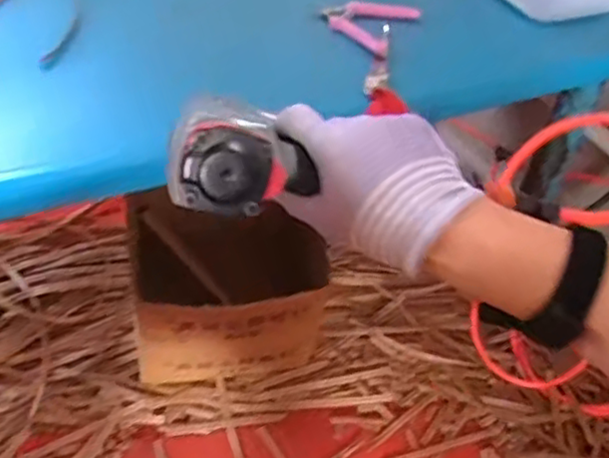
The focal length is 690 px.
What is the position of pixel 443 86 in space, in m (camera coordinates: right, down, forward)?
(0.216, -0.222, 1.080)

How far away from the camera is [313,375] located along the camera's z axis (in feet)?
3.716

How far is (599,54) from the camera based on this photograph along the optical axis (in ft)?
3.416

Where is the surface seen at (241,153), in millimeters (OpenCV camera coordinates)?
(-36, -43, 392)

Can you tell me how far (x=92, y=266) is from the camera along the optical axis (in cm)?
118.4

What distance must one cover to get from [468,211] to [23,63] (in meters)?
0.608

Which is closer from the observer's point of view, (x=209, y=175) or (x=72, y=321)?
(x=209, y=175)

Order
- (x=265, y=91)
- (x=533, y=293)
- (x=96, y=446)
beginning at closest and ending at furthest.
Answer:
(x=533, y=293) → (x=265, y=91) → (x=96, y=446)

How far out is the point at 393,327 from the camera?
1.210 metres

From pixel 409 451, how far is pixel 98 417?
0.478m

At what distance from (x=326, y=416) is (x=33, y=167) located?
1.995 feet

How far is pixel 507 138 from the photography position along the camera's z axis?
4.458 feet

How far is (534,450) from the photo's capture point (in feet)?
3.507

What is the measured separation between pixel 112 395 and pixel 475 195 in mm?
826

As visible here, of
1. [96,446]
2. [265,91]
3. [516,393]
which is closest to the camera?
[265,91]

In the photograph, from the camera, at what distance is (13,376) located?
105.7 centimetres

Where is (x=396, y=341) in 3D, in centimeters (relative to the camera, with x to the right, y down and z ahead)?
(15.5, 19.1, 117.2)

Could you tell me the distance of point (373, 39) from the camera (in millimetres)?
893

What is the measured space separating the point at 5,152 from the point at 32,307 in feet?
1.380

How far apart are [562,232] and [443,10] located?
72.0 centimetres

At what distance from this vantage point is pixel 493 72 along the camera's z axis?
1063 millimetres

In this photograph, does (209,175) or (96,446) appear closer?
(209,175)

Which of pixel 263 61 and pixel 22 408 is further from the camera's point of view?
pixel 22 408
